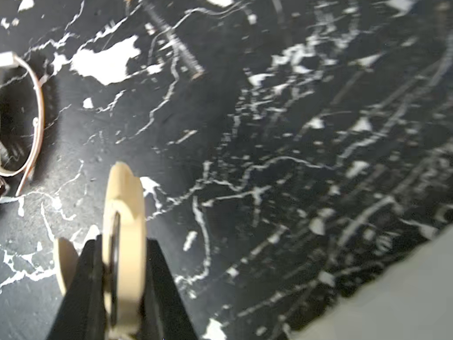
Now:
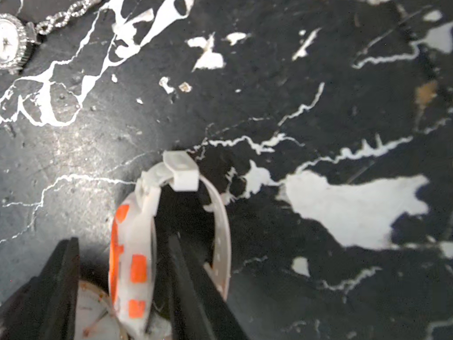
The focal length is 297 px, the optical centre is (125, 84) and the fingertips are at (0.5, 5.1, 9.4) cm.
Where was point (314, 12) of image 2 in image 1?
out of view
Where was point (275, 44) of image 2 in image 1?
out of view
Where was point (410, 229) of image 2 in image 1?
[133, 65]
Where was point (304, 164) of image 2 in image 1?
[81, 46]
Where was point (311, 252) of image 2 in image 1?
[91, 94]
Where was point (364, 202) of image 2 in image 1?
[111, 57]
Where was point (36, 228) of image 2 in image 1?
out of view
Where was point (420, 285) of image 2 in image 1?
[143, 92]
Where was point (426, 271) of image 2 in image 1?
[144, 84]
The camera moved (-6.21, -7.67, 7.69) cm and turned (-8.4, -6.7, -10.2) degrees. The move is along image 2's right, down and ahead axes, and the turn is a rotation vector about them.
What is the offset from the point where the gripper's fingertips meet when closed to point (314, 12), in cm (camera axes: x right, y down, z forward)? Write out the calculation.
Same point in image 1: out of view, so can't triangulate
Depth by eye ≈ 10.3 cm
Right of the camera ≈ 6.6 cm
Down from the camera ≈ -2.3 cm
Offset = (right, down, depth) - fingertips = (6.6, -2.3, 10.3) - (0.5, 5.1, 9.4) = (6.1, -7.4, 0.9) cm
Between the fingers? no
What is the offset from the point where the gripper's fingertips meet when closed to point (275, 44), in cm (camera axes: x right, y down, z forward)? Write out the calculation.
Same point in image 1: out of view, so can't triangulate
Depth by eye ≈ 10.6 cm
Right of the camera = (x - centre x) * depth / focal length = (275 - 125) * 10.6 / 297 = 5.4 cm
Down from the camera = (y - centre y) * depth / focal length = (44 - 84) * 10.6 / 297 = -1.4 cm
Offset = (right, down, depth) - fingertips = (5.4, -1.4, 10.6) - (0.5, 5.1, 9.4) = (4.9, -6.5, 1.2) cm
Between the fingers? no
